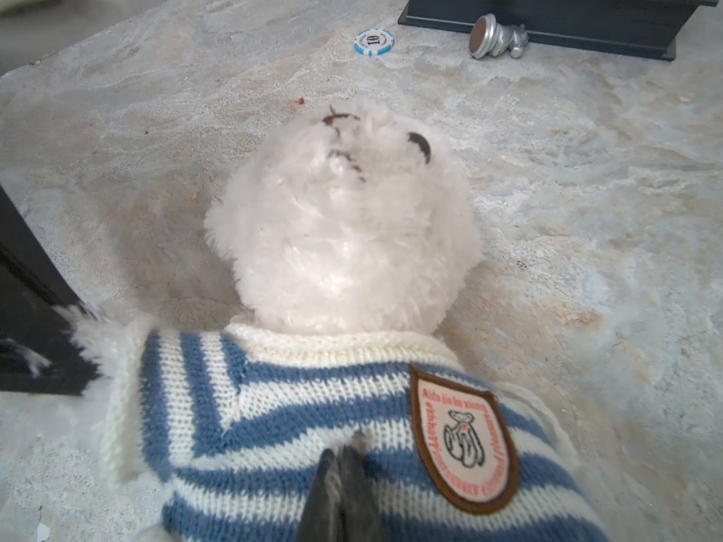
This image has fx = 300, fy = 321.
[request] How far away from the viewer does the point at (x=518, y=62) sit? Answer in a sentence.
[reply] Seen from the camera, the point at (x=518, y=62) lies at a depth of 30.9 cm.
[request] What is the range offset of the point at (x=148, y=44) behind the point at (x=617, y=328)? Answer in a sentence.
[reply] The camera's distance to the point at (x=148, y=44) is greater than its distance to the point at (x=617, y=328) by 15.9 cm.
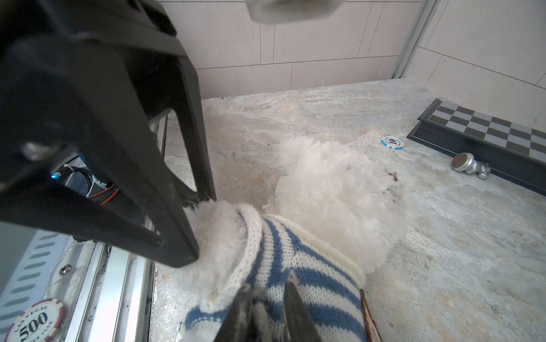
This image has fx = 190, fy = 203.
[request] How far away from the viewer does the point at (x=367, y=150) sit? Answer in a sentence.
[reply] Seen from the camera, the point at (x=367, y=150) lies at a depth of 35.5 cm.
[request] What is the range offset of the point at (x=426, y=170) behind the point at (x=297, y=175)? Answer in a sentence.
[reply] The camera's distance to the point at (x=426, y=170) is greater than its distance to the point at (x=297, y=175) by 14.6 cm.
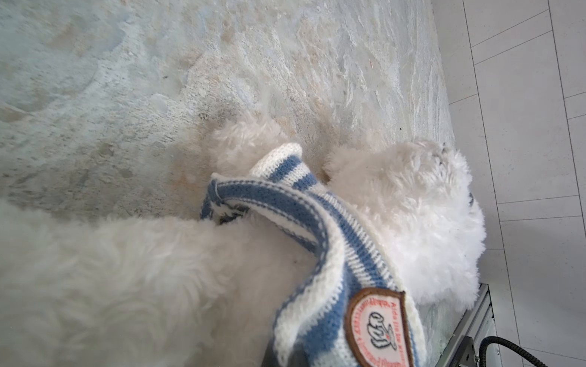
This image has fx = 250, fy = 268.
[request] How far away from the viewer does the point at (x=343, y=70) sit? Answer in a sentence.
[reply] Seen from the camera, the point at (x=343, y=70) lies at a depth of 29.6 cm.
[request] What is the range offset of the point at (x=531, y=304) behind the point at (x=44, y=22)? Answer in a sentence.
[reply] The camera's distance to the point at (x=531, y=304) is greater than its distance to the point at (x=44, y=22) by 43.4 cm.
